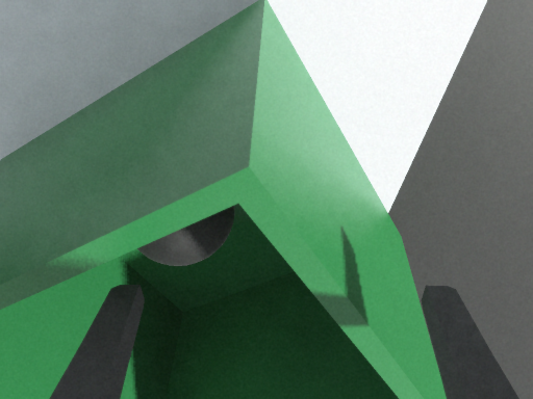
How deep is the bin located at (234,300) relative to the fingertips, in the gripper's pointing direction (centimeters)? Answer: Around 7.6 centimeters.
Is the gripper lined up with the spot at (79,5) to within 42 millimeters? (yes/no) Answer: No.
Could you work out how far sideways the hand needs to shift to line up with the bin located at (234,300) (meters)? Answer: 0.020 meters to the left.
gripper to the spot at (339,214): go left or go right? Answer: Right.
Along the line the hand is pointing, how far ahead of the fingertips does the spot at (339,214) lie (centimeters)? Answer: Around 2.2 centimeters.
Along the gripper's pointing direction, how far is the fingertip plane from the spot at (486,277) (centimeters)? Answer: Around 8.6 centimeters.
